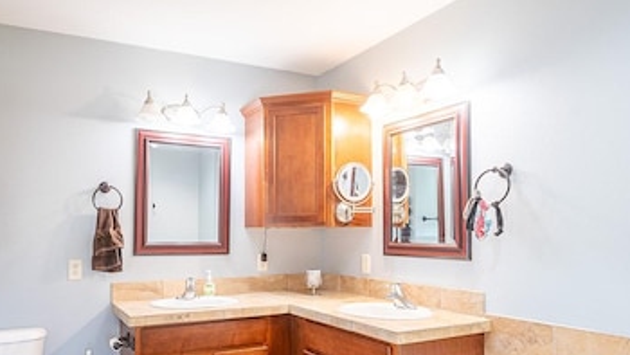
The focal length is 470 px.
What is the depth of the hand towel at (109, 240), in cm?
272.9
